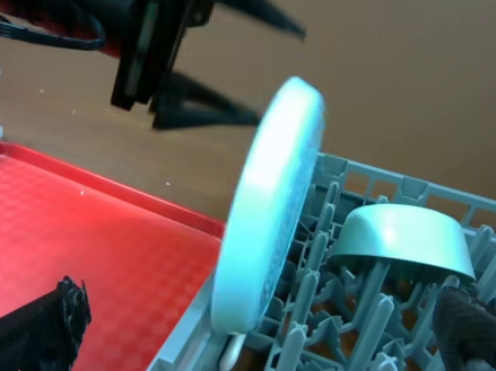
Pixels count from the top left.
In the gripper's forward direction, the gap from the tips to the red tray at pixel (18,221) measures 26 centimeters.
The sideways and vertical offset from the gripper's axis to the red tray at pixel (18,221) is 26 centimeters left and 14 centimeters down.
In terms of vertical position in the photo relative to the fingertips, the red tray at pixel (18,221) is further up.
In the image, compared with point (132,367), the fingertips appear higher.
